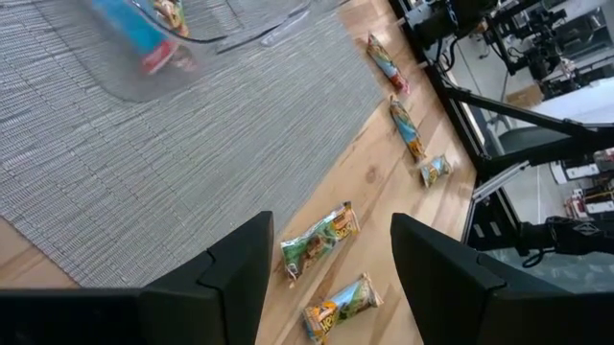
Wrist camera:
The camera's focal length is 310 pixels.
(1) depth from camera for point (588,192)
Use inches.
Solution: Somewhere near 164.4 inches.
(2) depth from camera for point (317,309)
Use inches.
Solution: Somewhere near 11.9 inches.
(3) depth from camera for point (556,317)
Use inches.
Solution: Somewhere near 1.8 inches.
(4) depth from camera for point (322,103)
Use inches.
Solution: Somewhere near 16.3 inches.
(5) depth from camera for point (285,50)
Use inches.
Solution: Somewhere near 15.4 inches.
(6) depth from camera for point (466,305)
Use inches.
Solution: Somewhere near 2.6 inches.
